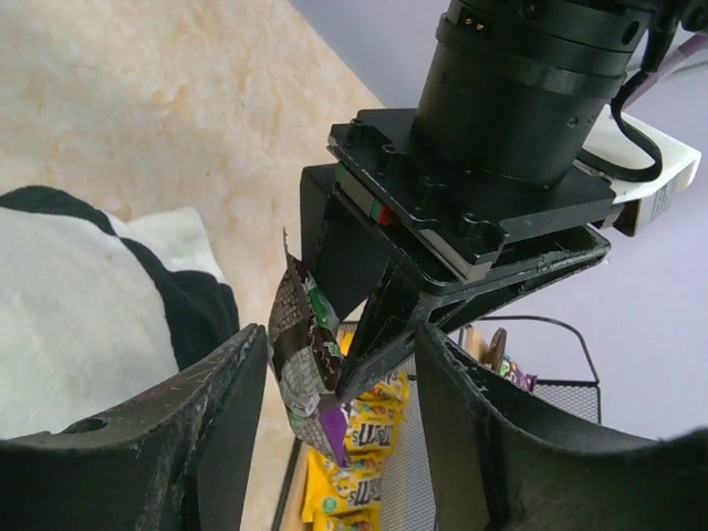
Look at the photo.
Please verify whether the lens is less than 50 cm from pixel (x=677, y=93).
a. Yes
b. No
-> b
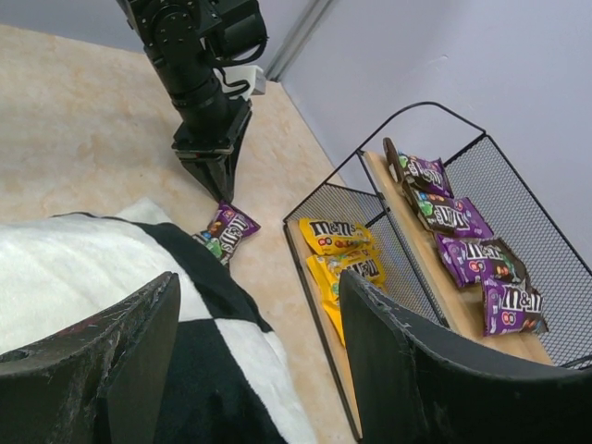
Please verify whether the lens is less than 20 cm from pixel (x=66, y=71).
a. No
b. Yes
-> a
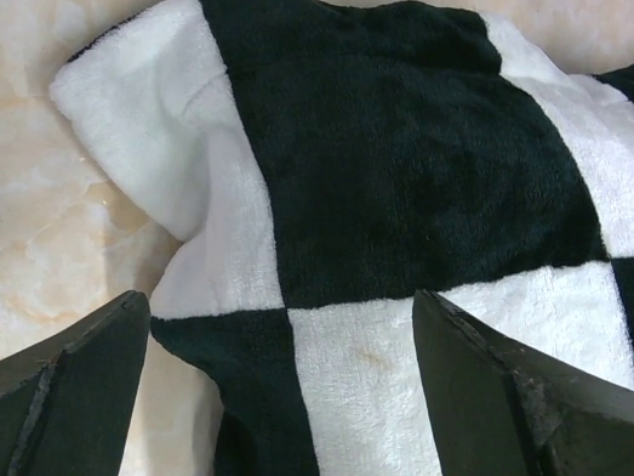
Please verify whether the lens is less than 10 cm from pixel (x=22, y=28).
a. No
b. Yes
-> a
